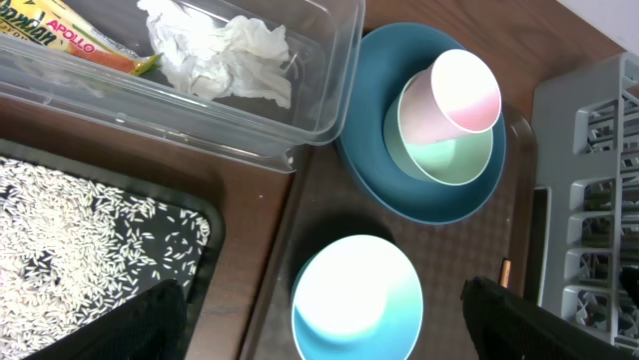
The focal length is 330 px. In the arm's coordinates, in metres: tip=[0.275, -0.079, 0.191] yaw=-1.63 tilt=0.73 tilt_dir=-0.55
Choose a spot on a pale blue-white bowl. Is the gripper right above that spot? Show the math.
Pale blue-white bowl: pixel (357, 299)
Where the gripper would land: (228, 254)
Offset right in the picture ~ 0.121 m
Offset up in the picture ~ -0.042 m
Picture right, in the arm's axes = (cos(yaw), sin(yaw)) = (cos(-1.63), sin(-1.63)) = (-0.059, -0.998)
Picture up, in the arm's axes = (-sin(yaw), cos(yaw)) = (0.998, -0.059)
Move = offset right * picture right + offset up * picture up = 0.121 * (-0.059, -0.998) + (-0.042) * (0.998, -0.059) = (-0.049, -0.118) m
Target = tip + move = (0.275, -0.079) + (-0.049, -0.118) = (0.226, -0.197) m
Distance to move = sqrt((-0.049)**2 + (-0.118)**2) = 0.128 m
Lined up (within 0.02 m)? 0.128 >= 0.02, so no
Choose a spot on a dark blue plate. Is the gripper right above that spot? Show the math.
Dark blue plate: pixel (400, 49)
Where the gripper would land: (228, 254)
Offset right in the picture ~ 0.159 m
Offset up in the picture ~ 0.212 m
Picture right, in the arm's axes = (cos(yaw), sin(yaw)) = (cos(-1.63), sin(-1.63)) = (-0.059, -0.998)
Picture up, in the arm's axes = (-sin(yaw), cos(yaw)) = (0.998, -0.059)
Move = offset right * picture right + offset up * picture up = 0.159 * (-0.059, -0.998) + 0.212 * (0.998, -0.059) = (0.202, -0.171) m
Target = tip + move = (0.275, -0.079) + (0.202, -0.171) = (0.477, -0.250) m
Distance to move = sqrt(0.202**2 + (-0.171)**2) = 0.265 m
Lined up (within 0.02 m)? 0.265 >= 0.02, so no
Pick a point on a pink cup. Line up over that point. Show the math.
Pink cup: pixel (451, 101)
Where the gripper would land: (228, 254)
Offset right in the picture ~ 0.187 m
Offset up in the picture ~ 0.144 m
Picture right, in the arm's axes = (cos(yaw), sin(yaw)) = (cos(-1.63), sin(-1.63)) = (-0.059, -0.998)
Picture up, in the arm's axes = (-sin(yaw), cos(yaw)) = (0.998, -0.059)
Move = offset right * picture right + offset up * picture up = 0.187 * (-0.059, -0.998) + 0.144 * (0.998, -0.059) = (0.133, -0.195) m
Target = tip + move = (0.275, -0.079) + (0.133, -0.195) = (0.408, -0.274) m
Distance to move = sqrt(0.133**2 + (-0.195)**2) = 0.236 m
Lined up already (within 0.02 m)? 0.236 >= 0.02, so no
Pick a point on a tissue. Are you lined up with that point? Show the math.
Tissue: pixel (221, 61)
Where the gripper would land: (228, 254)
Offset right in the picture ~ -0.020 m
Offset up in the picture ~ 0.158 m
Picture right, in the arm's axes = (cos(yaw), sin(yaw)) = (cos(-1.63), sin(-1.63)) = (-0.059, -0.998)
Picture up, in the arm's axes = (-sin(yaw), cos(yaw)) = (0.998, -0.059)
Move = offset right * picture right + offset up * picture up = -0.020 * (-0.059, -0.998) + 0.158 * (0.998, -0.059) = (0.159, 0.011) m
Target = tip + move = (0.275, -0.079) + (0.159, 0.011) = (0.434, -0.068) m
Distance to move = sqrt(0.159**2 + 0.011**2) = 0.159 m
Lined up (within 0.02 m)? 0.159 >= 0.02, so no
